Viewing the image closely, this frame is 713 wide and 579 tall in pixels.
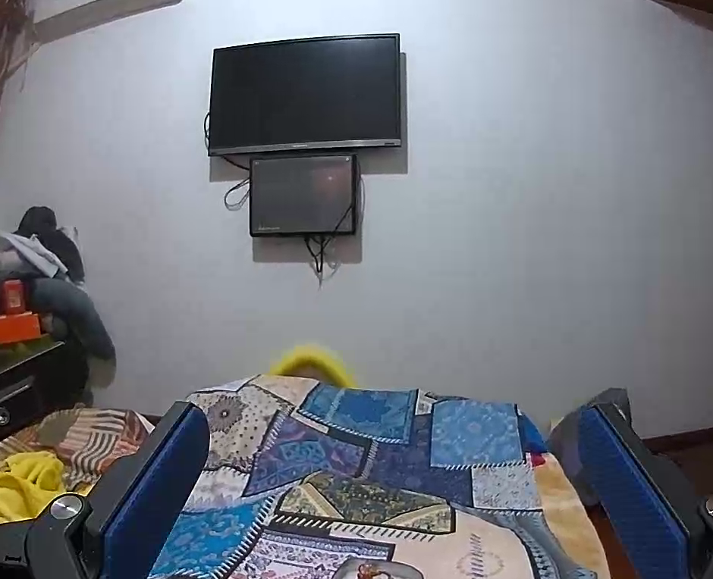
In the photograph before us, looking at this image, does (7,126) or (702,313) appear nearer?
(702,313)

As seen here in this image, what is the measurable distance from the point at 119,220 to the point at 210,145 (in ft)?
1.742

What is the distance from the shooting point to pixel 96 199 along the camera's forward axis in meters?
1.777

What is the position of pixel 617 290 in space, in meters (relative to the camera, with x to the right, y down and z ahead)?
(1.004, 0.007, 1.618)

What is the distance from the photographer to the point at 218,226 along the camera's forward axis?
1739mm

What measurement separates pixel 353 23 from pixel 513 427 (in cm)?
152.3

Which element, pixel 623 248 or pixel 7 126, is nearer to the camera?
pixel 623 248

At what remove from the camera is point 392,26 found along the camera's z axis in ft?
5.220

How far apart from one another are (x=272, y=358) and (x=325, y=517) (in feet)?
4.058

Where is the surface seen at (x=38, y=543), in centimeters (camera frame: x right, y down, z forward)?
(-6.2, 4.9, 6.5)

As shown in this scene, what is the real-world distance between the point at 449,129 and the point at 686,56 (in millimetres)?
1168

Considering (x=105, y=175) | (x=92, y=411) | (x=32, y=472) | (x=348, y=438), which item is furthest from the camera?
(x=105, y=175)

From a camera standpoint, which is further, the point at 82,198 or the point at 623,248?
the point at 82,198

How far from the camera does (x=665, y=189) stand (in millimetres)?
1551

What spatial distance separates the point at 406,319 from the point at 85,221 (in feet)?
4.698

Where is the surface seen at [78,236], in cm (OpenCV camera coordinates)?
(-123.0, -22.5, 180.2)

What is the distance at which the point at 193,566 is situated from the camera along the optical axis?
0.438 metres

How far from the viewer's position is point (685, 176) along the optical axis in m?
1.534

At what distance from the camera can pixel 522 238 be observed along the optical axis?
1633 mm

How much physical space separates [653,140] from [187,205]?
6.152 feet

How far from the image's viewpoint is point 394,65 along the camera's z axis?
154.2 centimetres

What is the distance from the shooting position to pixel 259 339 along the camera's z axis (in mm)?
1772

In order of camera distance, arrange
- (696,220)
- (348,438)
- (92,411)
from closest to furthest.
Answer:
(348,438)
(92,411)
(696,220)
